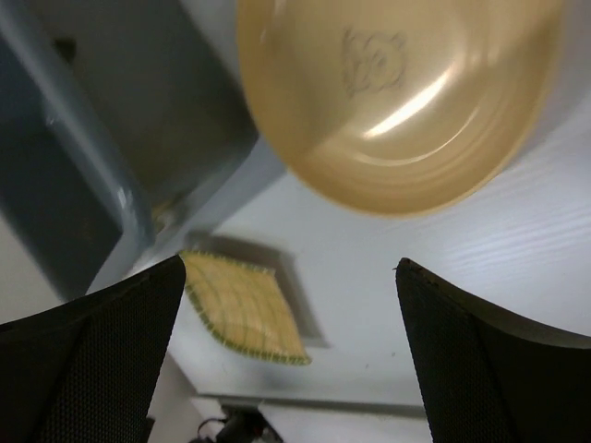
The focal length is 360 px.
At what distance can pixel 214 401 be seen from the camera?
31.81 inches

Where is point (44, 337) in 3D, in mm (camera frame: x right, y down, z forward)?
(-50, 23, 69)

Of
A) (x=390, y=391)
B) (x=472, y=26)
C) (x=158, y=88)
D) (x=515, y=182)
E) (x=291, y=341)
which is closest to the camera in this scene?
(x=472, y=26)

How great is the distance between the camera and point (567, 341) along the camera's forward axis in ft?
0.212

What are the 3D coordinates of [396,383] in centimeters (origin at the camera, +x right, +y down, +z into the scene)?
(9.5, 16.8, 36.7)

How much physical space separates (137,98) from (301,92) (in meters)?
0.115

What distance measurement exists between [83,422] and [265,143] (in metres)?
0.270

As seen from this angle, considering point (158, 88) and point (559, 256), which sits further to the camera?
point (158, 88)

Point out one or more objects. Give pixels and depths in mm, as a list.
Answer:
- plate (397, 101): 229 mm

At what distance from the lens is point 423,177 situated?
0.782 feet

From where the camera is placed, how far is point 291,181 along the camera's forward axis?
0.327 meters

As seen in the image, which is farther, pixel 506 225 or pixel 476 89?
pixel 506 225

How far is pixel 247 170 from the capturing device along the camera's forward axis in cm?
35.8

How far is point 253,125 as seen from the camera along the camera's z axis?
313 millimetres

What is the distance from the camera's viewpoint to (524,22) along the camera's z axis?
16.8cm

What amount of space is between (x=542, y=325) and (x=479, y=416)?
0.024 metres

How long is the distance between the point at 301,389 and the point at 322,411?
4.2 cm

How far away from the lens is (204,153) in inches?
10.83
